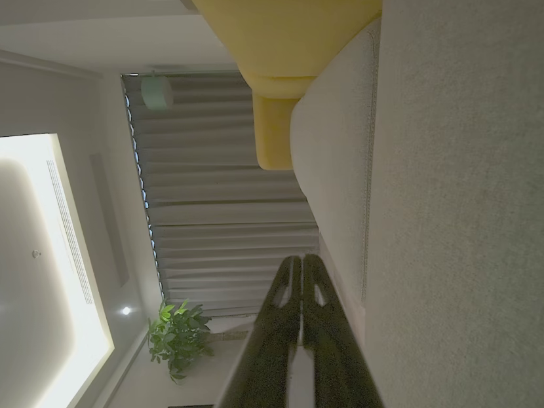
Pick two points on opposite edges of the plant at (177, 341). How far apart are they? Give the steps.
True span ≈ 60.3 cm
Endpoints: (150, 345), (205, 339)
Apparent span = √((205 − 150)² + (345 − 339)²) = 55 px
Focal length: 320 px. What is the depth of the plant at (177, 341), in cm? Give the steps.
Distance from the camera = focal length × true span / apparent span = 320 × 60.3 / 55 = 350.8 cm
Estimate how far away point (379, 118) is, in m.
0.359
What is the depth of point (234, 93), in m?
3.491
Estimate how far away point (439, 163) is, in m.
0.213
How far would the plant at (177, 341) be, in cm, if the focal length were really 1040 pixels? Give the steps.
Distance from the camera = focal length × true span / apparent span = 1040 × 60.3 / 55 = 1140.2 cm
